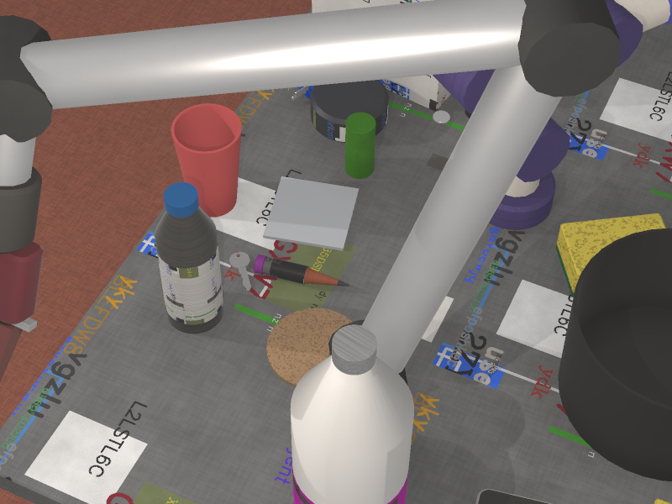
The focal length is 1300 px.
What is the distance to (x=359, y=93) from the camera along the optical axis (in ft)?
4.617

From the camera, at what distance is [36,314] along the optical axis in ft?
7.420

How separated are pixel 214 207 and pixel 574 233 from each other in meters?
0.363

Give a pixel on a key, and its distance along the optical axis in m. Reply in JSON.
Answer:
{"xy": [242, 267], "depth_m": 1.295}

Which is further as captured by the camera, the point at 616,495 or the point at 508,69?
the point at 616,495

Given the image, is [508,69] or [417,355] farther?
[417,355]

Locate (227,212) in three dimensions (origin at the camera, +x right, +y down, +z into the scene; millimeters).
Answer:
(-112, -41, 1342)

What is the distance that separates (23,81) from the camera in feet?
2.763

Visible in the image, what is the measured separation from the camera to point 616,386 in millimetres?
1081

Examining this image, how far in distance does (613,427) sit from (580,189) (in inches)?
12.97

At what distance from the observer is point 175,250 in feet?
3.784

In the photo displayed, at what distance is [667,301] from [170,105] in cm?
152.3

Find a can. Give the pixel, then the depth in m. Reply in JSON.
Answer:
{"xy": [347, 103], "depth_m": 1.397}

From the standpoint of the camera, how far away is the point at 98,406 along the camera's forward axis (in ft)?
3.915

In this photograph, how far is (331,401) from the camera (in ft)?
2.890

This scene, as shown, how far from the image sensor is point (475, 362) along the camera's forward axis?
1228 millimetres

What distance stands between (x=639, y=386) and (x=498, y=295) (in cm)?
16.4

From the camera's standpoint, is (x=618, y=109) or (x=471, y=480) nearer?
(x=471, y=480)

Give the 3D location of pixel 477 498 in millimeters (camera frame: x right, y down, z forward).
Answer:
(123, 214, 1129)
